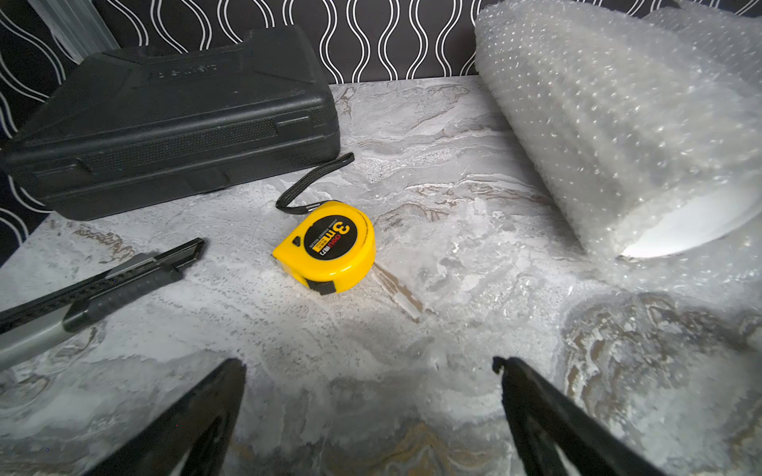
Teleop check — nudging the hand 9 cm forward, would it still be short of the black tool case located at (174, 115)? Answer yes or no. yes
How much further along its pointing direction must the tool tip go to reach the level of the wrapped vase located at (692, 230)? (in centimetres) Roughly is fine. ~8 cm
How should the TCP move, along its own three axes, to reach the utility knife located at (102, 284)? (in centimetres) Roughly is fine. 18 cm to the left / 2 cm down / 8 cm forward
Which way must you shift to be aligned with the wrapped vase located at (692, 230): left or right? right
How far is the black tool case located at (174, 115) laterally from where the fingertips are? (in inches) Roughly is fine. 6 in to the left
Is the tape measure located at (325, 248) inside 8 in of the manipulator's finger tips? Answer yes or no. yes
